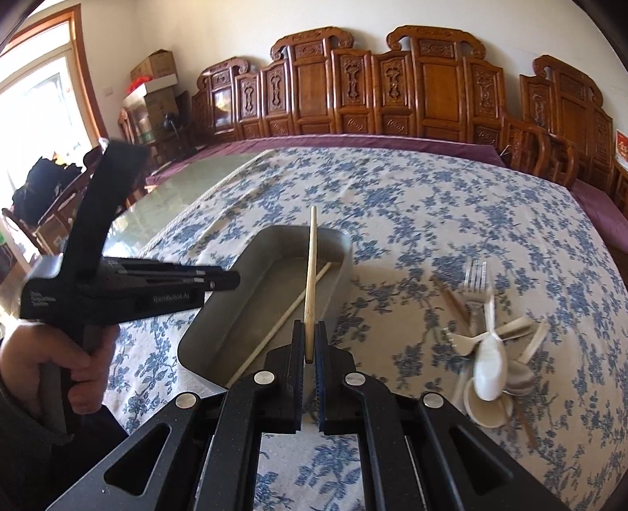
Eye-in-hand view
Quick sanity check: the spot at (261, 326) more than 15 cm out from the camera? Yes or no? Yes
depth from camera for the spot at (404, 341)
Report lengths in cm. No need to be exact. The spot at (404, 341) sits about 23 cm away.
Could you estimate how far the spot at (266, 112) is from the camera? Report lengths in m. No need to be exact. It's about 1.39 m away.
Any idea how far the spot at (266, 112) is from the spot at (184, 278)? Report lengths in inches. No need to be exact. Roughly 62 in.
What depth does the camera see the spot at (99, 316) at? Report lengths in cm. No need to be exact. Its depth is about 9 cm.
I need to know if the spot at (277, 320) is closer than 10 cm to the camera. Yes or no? No
